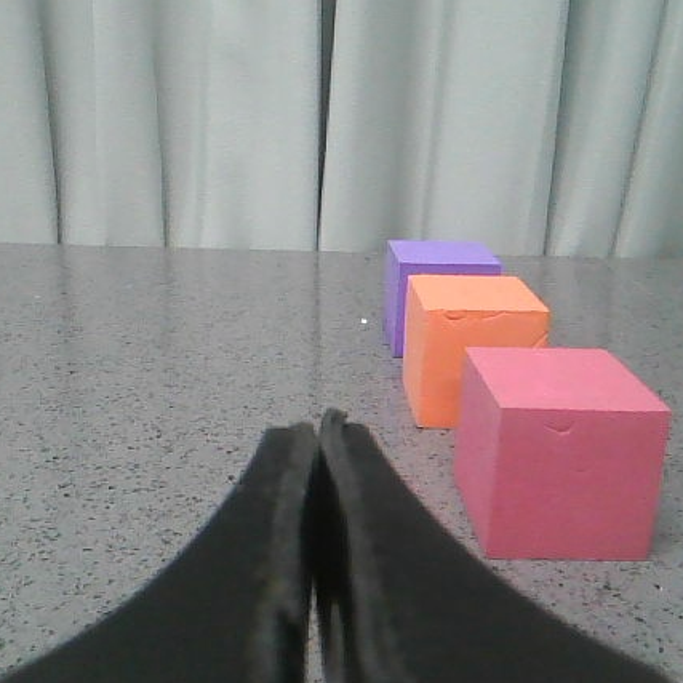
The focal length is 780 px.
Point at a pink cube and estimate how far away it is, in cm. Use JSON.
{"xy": [563, 434], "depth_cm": 27.3}
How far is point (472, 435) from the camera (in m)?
0.307
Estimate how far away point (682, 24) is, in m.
0.668
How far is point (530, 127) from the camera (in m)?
0.694
